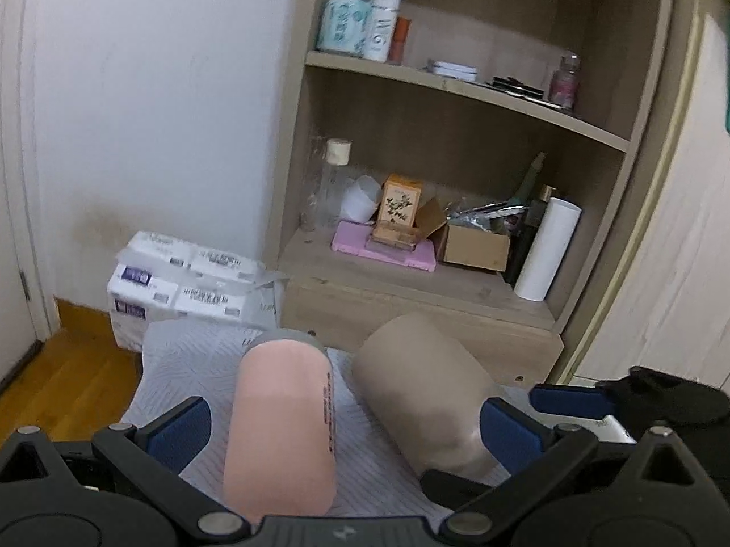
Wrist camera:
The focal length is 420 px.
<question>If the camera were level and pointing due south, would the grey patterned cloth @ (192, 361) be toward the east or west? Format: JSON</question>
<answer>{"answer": "east"}</answer>
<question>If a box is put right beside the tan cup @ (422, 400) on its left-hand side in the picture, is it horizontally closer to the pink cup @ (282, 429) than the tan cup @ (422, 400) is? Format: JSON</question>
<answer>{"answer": "yes"}</answer>
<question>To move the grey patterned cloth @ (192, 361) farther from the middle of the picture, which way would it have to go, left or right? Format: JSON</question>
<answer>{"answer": "left"}</answer>
